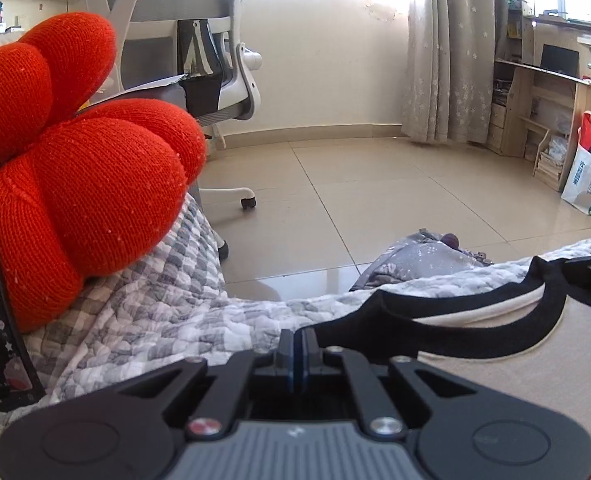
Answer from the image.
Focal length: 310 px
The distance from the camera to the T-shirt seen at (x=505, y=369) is 12.2 cm.
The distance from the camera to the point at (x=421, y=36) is 147.6 cm.
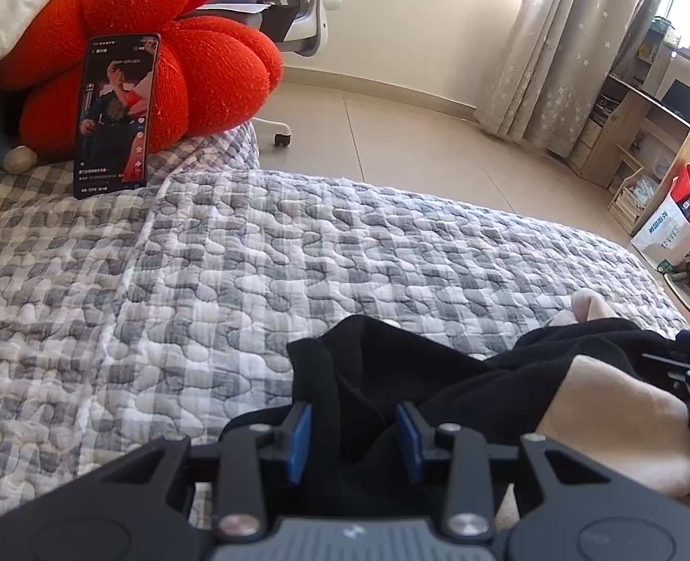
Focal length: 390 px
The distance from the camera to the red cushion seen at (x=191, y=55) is 35.1 cm.
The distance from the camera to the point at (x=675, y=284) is 140.2 cm.
